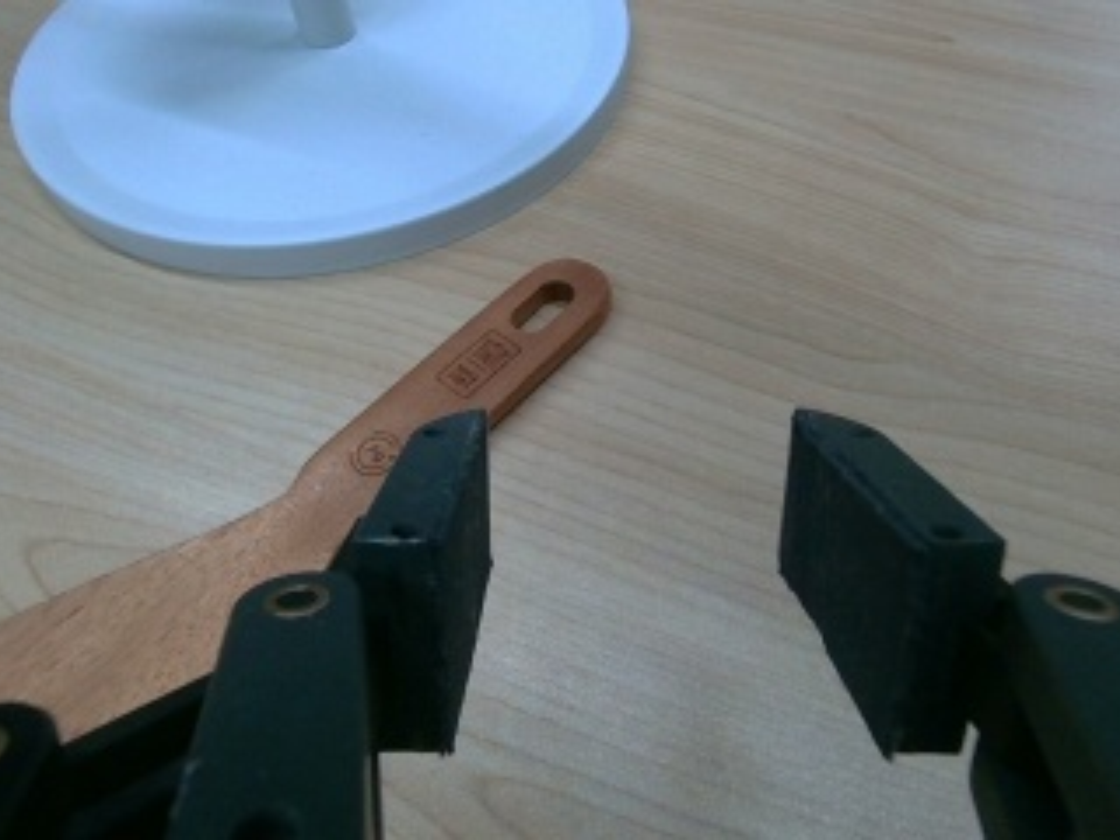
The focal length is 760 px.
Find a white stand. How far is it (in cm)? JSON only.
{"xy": [267, 138], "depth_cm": 23.4}
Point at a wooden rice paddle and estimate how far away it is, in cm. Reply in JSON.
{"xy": [113, 642], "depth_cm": 15.3}
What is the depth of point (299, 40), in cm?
26.1
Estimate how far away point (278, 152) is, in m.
0.229
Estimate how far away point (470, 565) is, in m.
0.087
